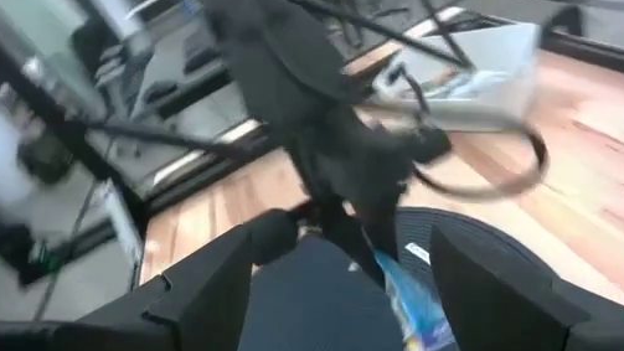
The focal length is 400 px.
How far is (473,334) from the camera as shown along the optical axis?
8.5 cm

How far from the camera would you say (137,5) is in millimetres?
4100

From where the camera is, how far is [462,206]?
455 mm

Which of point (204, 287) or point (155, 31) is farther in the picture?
point (155, 31)

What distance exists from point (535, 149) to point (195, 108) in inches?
36.72

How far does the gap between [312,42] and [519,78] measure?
36.0 centimetres

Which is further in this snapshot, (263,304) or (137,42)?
(137,42)

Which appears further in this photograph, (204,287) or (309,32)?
(309,32)

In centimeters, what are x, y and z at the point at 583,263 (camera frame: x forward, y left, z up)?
(34.8, -23.3, -7.6)

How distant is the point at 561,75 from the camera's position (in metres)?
0.56

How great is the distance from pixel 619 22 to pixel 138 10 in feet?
13.22

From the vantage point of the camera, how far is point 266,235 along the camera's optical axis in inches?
11.04

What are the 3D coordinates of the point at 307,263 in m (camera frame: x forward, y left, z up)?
(0.491, 0.006, -0.107)

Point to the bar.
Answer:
(414, 306)

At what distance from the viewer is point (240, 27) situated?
9.01 inches

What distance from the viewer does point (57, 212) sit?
3.41 meters

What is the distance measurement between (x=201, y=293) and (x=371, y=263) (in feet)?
0.88

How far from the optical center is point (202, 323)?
0.07 m
